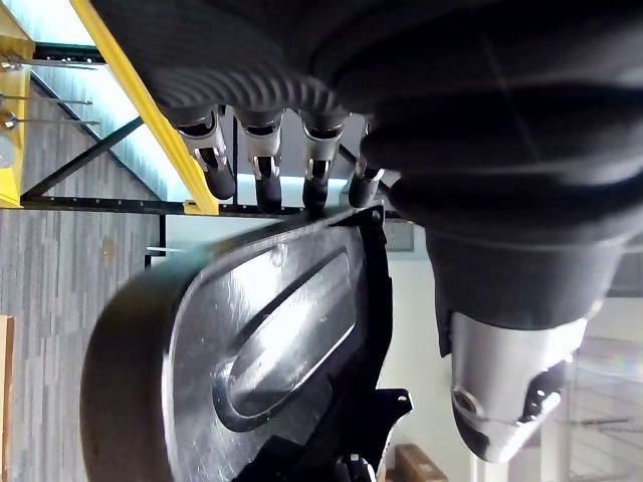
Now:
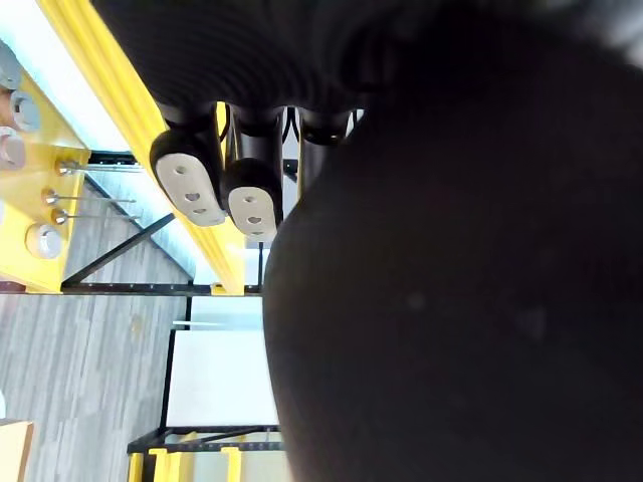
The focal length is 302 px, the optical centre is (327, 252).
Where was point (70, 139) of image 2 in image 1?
[10, 26]
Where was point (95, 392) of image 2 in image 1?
[74, 311]
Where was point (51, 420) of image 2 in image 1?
[31, 336]
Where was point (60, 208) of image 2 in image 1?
[8, 110]
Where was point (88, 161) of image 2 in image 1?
[33, 55]
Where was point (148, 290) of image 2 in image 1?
[116, 206]
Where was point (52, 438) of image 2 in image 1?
[36, 353]
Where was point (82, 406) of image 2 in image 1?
[62, 324]
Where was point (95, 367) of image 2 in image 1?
[70, 287]
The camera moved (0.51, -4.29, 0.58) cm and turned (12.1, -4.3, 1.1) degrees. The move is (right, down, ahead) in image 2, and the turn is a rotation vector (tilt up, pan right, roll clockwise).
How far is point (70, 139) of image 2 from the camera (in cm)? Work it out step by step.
In image 1: (10, 26)
Lens distortion: too large to triangulate
Depth by eye ≈ 82.7 cm
